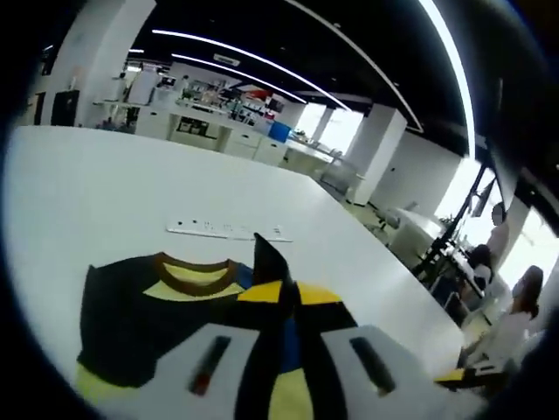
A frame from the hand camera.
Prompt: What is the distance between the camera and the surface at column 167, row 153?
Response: 0.58 m

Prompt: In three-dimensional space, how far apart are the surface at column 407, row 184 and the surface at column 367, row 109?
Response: 2.59 m

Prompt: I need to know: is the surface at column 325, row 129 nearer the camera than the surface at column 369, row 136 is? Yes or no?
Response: no

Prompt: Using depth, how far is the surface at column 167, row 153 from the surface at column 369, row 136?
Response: 4.63 m

